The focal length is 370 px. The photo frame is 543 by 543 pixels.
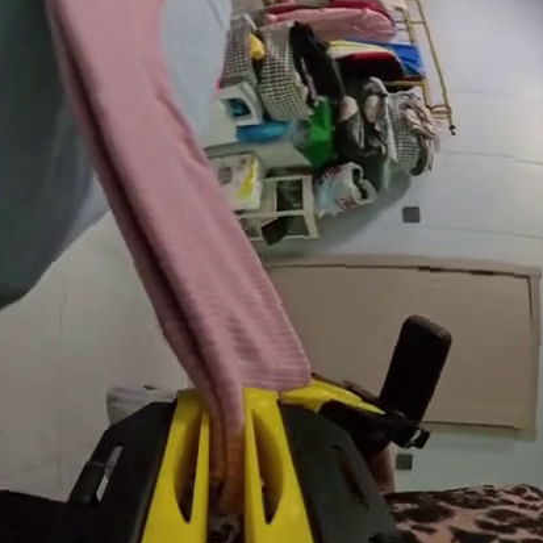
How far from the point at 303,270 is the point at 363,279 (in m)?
0.429

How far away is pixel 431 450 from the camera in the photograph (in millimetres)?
2247

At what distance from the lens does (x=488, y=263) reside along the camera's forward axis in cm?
244.2

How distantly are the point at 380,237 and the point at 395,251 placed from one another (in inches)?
5.55

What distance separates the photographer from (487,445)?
2188mm

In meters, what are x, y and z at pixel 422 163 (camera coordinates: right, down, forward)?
(0.961, -0.735, 2.351)

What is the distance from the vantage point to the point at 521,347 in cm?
226.2

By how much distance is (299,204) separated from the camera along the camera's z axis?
2.410 meters

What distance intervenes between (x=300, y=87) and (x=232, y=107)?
358 mm

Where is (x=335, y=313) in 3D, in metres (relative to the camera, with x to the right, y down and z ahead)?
(0.449, 0.278, 2.594)

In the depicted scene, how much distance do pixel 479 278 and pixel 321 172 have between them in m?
1.262

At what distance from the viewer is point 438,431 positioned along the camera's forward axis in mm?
2270

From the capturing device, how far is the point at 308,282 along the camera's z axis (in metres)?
2.685

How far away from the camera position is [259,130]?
2.141m

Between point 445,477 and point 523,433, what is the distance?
66.4 centimetres

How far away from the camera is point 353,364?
2488 millimetres

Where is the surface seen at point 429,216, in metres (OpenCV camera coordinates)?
(1.106, -0.439, 2.601)

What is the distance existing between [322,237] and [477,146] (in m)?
1.400
